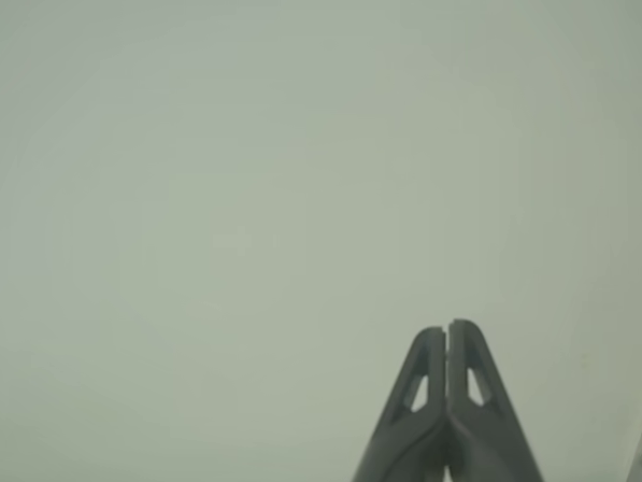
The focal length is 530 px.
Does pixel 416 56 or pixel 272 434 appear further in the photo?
pixel 272 434

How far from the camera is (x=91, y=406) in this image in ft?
2.972

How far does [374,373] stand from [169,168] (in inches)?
16.03

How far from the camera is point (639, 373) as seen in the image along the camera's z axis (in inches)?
30.67

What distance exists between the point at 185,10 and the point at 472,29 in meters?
0.322

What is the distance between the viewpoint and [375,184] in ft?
2.328

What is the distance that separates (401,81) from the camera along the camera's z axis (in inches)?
25.85

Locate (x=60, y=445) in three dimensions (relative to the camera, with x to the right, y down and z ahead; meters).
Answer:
(-0.419, 0.337, 0.948)

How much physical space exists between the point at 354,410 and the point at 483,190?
0.414 m

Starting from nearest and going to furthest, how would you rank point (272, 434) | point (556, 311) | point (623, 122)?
point (623, 122) → point (556, 311) → point (272, 434)

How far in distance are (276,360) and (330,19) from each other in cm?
48.1

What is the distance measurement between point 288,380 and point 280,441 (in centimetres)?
12.9

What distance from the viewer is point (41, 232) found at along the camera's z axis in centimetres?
79.1

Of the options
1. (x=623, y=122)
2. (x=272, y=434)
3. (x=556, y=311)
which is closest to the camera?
(x=623, y=122)

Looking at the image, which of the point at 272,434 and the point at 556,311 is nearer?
the point at 556,311

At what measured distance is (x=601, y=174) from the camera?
667 millimetres

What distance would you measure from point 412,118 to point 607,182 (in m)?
0.279

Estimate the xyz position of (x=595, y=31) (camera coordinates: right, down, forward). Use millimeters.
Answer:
(325, -255, 607)

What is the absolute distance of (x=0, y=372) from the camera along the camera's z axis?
90.1 centimetres

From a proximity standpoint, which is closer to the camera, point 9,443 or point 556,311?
point 556,311

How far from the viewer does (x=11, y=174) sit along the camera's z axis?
762mm

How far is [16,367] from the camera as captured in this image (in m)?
0.891

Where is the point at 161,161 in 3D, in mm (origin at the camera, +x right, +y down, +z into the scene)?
(-191, -96, 731)
